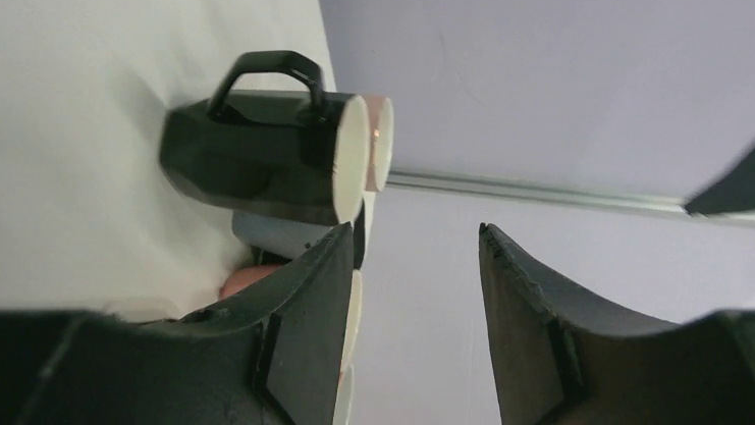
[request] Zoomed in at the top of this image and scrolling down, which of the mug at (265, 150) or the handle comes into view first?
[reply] the handle
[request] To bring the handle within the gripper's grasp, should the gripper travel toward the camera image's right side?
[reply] no
